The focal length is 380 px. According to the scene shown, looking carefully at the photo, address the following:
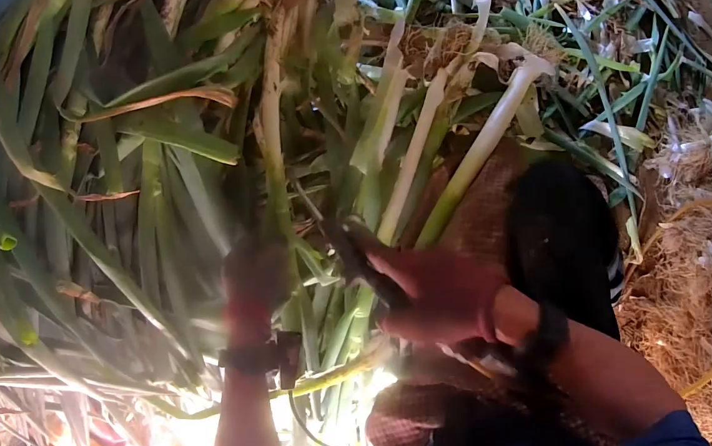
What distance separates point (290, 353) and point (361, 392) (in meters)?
0.222

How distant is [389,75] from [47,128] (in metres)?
0.467

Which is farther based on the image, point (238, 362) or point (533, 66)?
point (533, 66)

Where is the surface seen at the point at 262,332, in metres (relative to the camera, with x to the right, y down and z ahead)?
(-0.100, 0.120, 0.397)

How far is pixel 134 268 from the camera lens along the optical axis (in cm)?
43.2

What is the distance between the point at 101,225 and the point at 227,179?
18.9 cm

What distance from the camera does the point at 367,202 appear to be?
554 mm

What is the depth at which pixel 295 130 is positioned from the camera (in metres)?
0.576

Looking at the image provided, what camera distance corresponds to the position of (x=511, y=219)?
43.4cm

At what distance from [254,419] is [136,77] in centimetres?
47.2

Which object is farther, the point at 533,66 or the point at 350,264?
the point at 533,66

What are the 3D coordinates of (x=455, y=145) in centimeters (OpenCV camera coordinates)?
(14.8, -11.3, 54.5)

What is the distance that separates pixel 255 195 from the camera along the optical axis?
21.76 inches

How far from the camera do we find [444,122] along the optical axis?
524 mm

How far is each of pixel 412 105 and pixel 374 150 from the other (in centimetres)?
9.6

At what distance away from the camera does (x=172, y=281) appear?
429 millimetres

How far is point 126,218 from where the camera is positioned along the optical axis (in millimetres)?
423

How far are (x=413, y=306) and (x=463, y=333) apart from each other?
5.6 centimetres

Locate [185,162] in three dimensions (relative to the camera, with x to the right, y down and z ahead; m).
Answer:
(-0.203, -0.074, 0.424)

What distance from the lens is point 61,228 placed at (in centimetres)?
34.0
